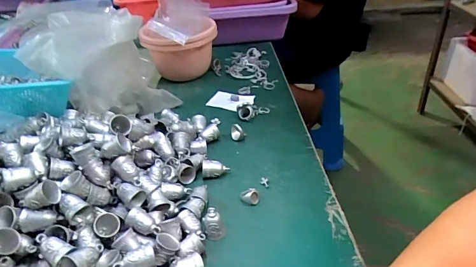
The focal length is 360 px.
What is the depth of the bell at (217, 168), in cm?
48.6
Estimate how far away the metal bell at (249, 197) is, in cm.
44.4
